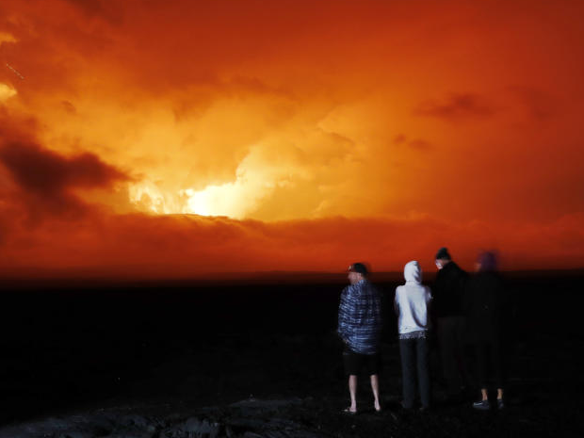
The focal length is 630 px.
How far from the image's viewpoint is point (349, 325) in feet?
32.9

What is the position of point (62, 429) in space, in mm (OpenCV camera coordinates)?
(-4099, 3803, 11532)

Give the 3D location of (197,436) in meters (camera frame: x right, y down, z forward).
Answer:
(-1.46, 3.40, 9.96)

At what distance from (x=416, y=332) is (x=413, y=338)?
131mm

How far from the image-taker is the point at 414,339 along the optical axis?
398 inches

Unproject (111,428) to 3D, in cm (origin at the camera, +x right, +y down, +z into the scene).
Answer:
(-318, 372, 1137)

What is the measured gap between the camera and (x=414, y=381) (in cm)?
1044

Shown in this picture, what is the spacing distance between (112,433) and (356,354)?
444 centimetres

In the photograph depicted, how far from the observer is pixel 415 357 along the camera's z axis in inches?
407

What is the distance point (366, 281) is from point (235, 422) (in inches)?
126

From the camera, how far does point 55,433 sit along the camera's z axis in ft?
37.3

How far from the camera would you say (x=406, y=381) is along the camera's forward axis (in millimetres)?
10449

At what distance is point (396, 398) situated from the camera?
38.7ft

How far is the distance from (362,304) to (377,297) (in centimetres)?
26

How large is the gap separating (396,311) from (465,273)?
1.36 m

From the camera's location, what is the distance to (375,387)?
1014 cm

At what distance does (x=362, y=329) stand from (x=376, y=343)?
359mm

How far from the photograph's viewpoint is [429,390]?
33.7ft
